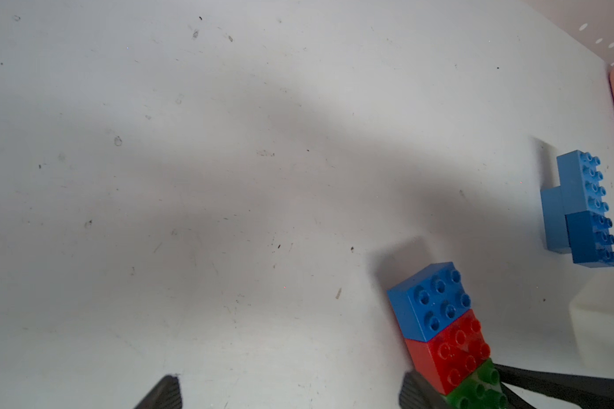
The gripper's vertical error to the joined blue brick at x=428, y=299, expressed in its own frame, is 0.05 meters down.
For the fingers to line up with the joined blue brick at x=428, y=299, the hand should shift 0.10 meters right.
